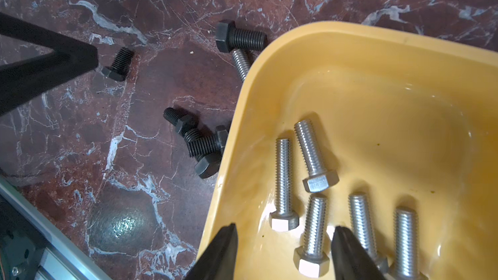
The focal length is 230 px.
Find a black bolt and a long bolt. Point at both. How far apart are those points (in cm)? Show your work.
Black bolt: at (231, 37), depth ≈ 18.8 cm
Long bolt: at (304, 131), depth ≈ 17.3 cm
Offset in the image plane ≈ 9.4 cm
Depth offset = 18.8 - 17.3 = 1.5 cm
Distance = sqrt(offset in the image plane^2 + depth offset^2) = sqrt(9.4^2 + 1.5^2) = 9.5 cm
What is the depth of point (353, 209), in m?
0.163
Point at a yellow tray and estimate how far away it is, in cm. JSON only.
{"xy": [447, 128], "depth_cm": 15.9}
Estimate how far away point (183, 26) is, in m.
0.224
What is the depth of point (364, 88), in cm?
17.4
